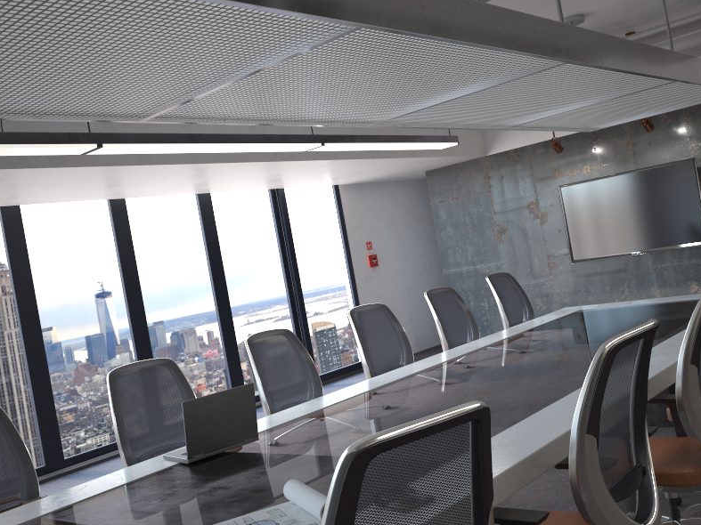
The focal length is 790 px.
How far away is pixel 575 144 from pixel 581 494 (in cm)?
768

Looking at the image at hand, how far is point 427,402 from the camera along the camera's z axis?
12.9 ft

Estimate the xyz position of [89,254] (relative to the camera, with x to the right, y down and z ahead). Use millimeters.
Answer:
(-2629, -77, 8001)

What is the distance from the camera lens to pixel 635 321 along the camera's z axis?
17.8 feet

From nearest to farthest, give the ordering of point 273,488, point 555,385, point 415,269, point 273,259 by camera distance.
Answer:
point 273,488, point 555,385, point 273,259, point 415,269

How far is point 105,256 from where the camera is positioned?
814cm

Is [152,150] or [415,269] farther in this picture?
[415,269]

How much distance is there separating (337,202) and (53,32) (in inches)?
335

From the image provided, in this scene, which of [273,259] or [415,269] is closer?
[273,259]

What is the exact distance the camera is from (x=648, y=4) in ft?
23.6

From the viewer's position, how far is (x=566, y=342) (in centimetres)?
506

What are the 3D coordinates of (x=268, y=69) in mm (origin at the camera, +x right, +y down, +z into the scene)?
(-326, -768, 3143)

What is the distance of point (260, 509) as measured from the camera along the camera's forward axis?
8.64 ft

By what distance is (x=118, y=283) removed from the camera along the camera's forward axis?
820 cm

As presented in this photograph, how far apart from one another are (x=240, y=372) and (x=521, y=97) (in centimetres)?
547

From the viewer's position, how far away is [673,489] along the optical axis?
3290 millimetres

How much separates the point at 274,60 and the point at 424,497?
1.80m

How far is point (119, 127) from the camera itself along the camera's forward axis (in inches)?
243

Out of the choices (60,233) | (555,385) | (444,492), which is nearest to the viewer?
(444,492)

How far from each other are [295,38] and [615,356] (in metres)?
1.53

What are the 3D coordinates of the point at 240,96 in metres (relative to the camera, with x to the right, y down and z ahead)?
(-0.49, -0.74, 3.52)

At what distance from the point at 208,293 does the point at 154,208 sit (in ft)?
3.76

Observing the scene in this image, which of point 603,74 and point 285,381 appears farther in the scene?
point 285,381
